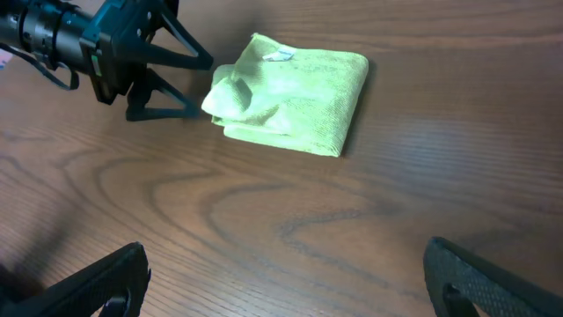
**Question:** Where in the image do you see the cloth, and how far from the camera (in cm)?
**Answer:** (295, 84), 29 centimeters

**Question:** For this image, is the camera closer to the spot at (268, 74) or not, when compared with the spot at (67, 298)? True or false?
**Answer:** false

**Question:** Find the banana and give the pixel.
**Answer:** I'd need a view that shows the banana, and this one doesn't.

